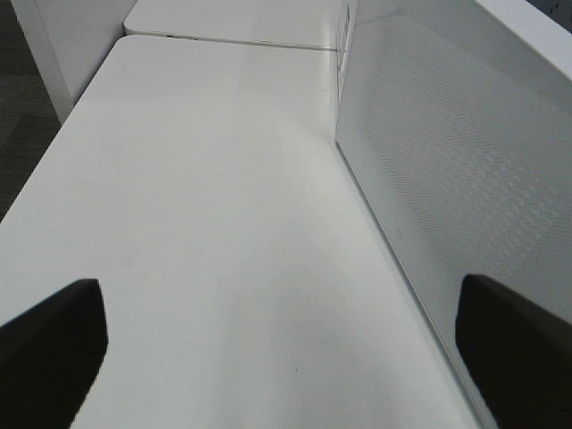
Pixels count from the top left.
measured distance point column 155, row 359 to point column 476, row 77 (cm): 32.1
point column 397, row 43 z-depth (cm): 37.4
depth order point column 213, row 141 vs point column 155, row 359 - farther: point column 213, row 141
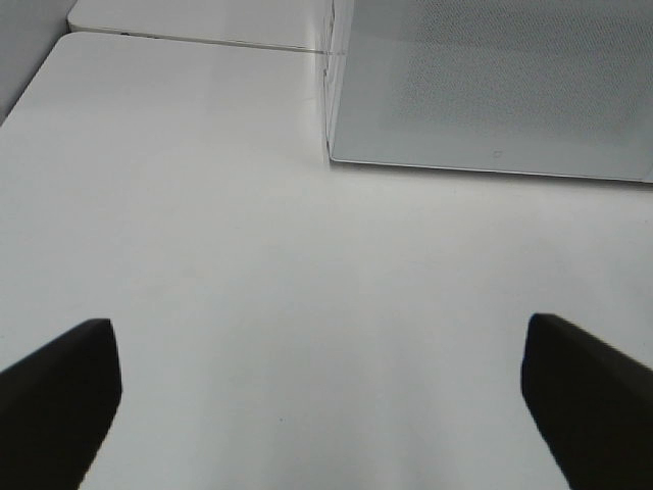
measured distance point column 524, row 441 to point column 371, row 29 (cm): 34.4
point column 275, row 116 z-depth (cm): 61.0
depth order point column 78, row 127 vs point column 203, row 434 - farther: point column 78, row 127
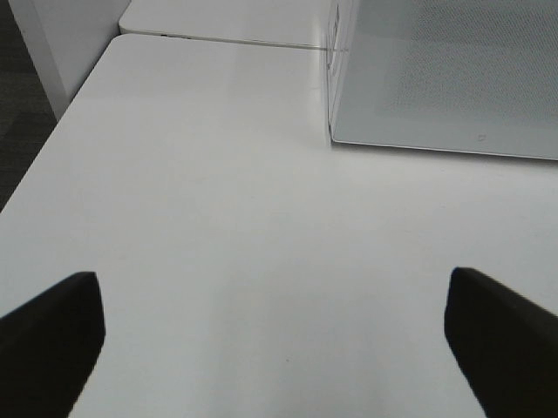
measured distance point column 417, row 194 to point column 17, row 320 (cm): 46.1
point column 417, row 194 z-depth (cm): 49.6
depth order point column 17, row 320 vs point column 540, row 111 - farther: point column 540, row 111
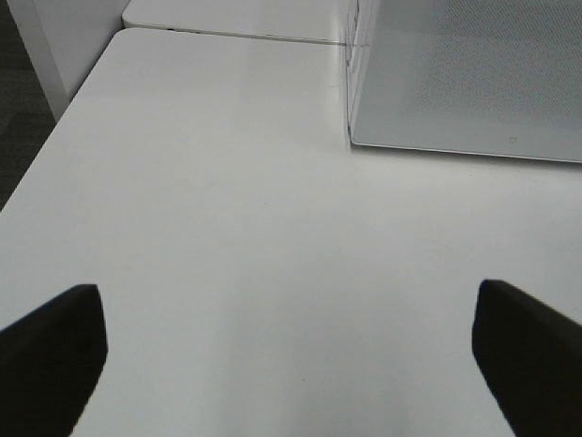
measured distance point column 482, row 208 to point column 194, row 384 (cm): 33.3
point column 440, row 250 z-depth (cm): 45.4
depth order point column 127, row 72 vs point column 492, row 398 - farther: point column 127, row 72
